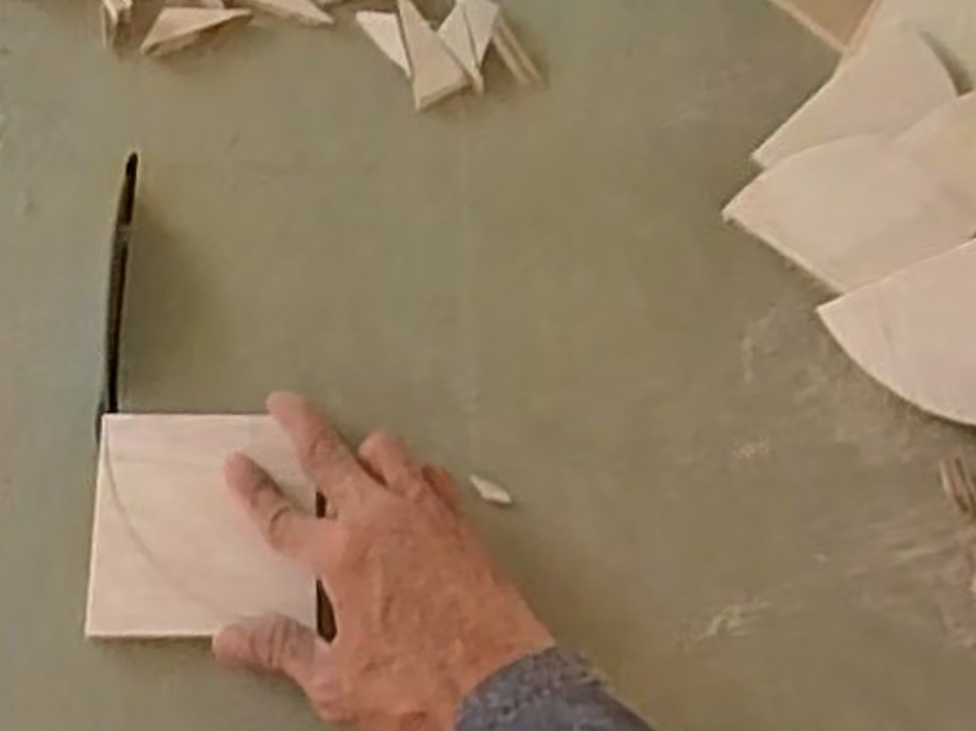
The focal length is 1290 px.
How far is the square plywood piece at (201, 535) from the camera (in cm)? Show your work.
Endpoints: (94, 505), (313, 505)
True span ≈ 9.8 cm
Span in the image = 313 - 94 = 219 px
Distance from the camera = focal length * true span / span in the image = 1290 * 9.8 / 219 = 57.7 cm
